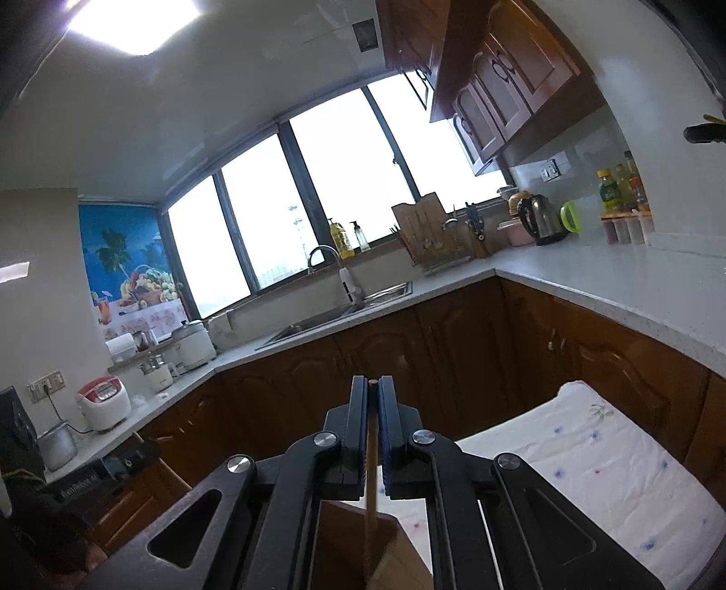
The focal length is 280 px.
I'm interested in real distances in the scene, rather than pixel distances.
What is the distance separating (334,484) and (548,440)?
1.132 feet

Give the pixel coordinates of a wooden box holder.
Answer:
[390, 558]

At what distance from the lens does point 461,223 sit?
4.498 feet

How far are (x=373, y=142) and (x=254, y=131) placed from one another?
93.5cm

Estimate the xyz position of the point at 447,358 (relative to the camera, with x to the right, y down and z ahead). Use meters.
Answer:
(0.328, 0.194, 1.116)

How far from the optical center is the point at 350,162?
170.7 cm

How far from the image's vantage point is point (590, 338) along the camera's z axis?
0.43 m

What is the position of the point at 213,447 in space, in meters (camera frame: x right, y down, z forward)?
(-0.752, 0.660, 1.084)

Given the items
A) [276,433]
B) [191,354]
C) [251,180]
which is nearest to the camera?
[276,433]

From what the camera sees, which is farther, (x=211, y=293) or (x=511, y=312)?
(x=211, y=293)

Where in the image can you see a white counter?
(613, 282)

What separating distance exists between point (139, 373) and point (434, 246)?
5.910 ft

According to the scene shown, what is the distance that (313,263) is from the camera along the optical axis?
5.788 ft

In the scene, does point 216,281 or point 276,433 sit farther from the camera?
point 216,281

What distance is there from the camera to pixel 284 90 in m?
1.36

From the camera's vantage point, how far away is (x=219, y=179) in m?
1.82

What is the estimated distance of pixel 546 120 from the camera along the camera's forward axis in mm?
662

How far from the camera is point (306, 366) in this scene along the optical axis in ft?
3.98

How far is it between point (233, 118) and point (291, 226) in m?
0.94
